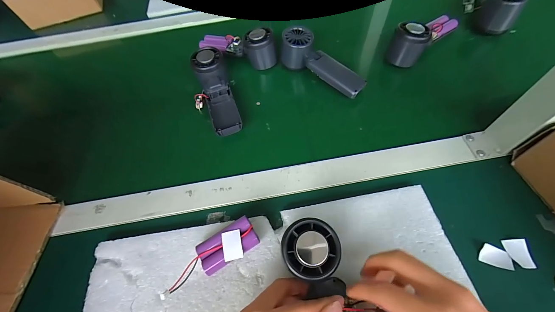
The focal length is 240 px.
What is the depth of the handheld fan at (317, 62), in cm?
40.7
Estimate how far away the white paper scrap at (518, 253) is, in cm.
25.8
